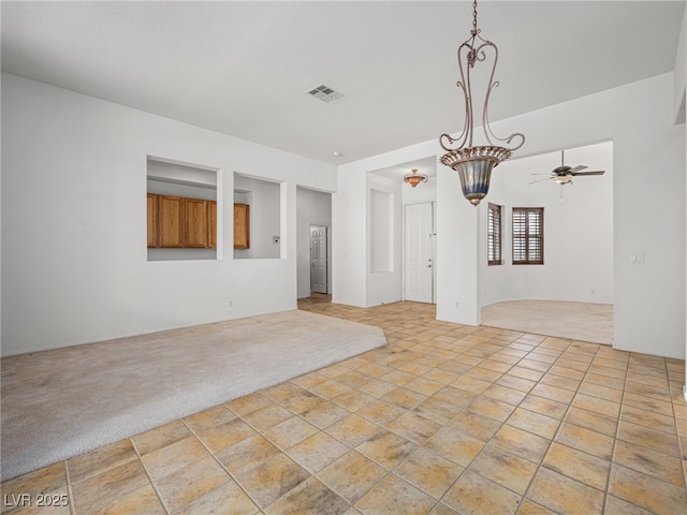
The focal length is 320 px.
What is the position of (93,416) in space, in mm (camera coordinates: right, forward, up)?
(-1737, 2215, -1110)

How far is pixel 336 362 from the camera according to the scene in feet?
11.3

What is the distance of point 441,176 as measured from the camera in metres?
5.46

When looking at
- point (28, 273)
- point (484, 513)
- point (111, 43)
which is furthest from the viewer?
point (28, 273)

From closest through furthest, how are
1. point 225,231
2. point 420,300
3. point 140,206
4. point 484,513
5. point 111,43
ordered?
point 484,513
point 111,43
point 140,206
point 225,231
point 420,300

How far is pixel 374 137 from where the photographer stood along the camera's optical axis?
17.9 feet

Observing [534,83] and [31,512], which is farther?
[534,83]

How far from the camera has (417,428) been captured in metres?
2.15

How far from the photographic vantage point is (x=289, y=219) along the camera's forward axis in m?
6.28

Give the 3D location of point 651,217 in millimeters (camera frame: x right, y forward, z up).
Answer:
(3519, 3641, 461)

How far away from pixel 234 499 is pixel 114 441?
1056 mm

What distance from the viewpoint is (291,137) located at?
5441 mm

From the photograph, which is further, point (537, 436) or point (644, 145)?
point (644, 145)

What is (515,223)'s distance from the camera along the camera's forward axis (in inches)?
320

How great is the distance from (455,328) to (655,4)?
4.01 m

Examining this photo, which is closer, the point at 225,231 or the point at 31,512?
the point at 31,512

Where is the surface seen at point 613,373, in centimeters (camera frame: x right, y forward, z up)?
(263, 310, -114)

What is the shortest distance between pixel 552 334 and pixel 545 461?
3.42 m

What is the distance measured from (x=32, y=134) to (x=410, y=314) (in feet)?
19.6

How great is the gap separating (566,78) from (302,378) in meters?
4.35

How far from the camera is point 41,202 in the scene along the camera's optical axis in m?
3.71

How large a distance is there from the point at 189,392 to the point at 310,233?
6765 millimetres

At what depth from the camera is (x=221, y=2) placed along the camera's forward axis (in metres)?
2.48
